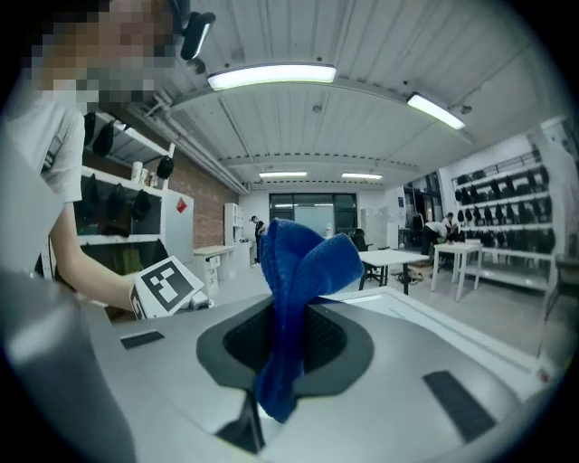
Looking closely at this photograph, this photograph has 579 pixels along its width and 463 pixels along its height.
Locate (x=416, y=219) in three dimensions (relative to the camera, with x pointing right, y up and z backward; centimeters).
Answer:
(495.5, 35.4, -420.7)

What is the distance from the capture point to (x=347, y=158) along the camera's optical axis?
3029 mm

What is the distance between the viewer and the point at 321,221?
4489 millimetres

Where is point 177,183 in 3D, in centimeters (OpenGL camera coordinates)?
(-195.8, 78.7, -190.5)

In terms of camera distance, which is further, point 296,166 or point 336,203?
point 336,203

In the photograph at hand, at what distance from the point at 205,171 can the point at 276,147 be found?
1.713m

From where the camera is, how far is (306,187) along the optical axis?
14.654 feet

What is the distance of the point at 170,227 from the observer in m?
1.163

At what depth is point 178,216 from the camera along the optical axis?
1290mm

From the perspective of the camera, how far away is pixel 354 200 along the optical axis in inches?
176.16

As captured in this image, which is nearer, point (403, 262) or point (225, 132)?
point (403, 262)

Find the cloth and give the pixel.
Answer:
(298,270)

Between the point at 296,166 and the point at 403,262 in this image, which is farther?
the point at 296,166

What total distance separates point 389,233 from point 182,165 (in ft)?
20.238

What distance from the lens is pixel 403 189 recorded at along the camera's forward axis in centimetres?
431.9

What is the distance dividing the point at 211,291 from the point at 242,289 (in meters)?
0.559

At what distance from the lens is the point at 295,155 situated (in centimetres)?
302.5

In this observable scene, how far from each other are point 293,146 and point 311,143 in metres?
0.402
